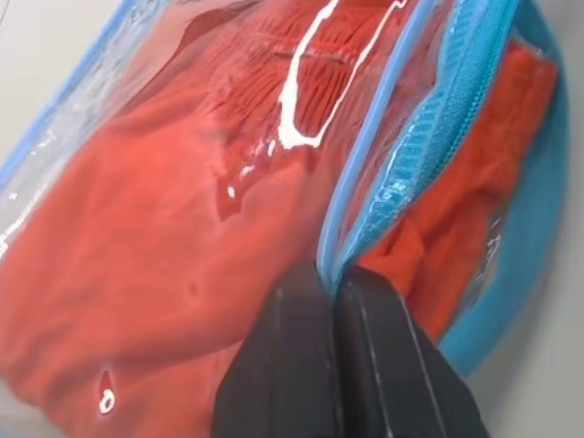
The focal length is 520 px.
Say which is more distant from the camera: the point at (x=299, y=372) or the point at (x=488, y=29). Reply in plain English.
The point at (x=488, y=29), it's more distant.
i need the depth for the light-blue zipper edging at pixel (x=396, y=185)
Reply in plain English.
It's roughly 9.0 centimeters from the lens.
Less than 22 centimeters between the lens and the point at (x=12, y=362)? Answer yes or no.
Yes.
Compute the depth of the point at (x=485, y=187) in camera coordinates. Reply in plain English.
I'd estimate 14.4 centimeters.
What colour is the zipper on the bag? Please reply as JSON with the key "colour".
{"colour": "blue"}
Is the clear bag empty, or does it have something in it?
Filled with fabric
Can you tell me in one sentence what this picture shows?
A dark gripper is pinching the edge of a clear plastic bag with blue trim and a zipper, which holds soft red fabric.
